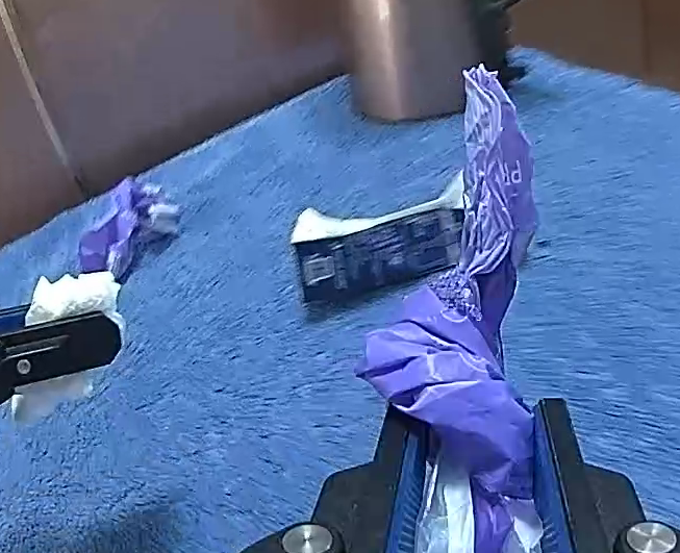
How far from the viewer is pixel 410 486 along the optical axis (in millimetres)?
97

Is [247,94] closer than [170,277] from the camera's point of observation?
No

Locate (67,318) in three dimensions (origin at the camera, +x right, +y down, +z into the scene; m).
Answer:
(-0.095, 0.015, 0.207)

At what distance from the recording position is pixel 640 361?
0.857 ft

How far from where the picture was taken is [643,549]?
0.231 ft

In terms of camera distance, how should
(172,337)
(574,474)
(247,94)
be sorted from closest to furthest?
(574,474) → (172,337) → (247,94)

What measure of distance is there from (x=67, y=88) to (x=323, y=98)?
0.266 metres

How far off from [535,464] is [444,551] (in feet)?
0.074

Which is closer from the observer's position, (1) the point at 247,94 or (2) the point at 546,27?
(1) the point at 247,94

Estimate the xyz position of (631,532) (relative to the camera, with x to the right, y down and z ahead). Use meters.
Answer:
(0.037, 0.035, 0.074)

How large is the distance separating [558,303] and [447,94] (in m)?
0.264

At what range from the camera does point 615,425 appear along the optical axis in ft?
0.790

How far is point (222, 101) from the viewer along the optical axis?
67.3 centimetres

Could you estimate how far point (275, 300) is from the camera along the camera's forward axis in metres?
0.379

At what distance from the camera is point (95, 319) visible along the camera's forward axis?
21.1cm

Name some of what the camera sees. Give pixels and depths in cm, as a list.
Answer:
- purple plastic wrapper [476,397]: 10.6 cm

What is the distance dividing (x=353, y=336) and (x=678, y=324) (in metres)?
0.164

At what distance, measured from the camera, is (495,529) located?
0.339ft
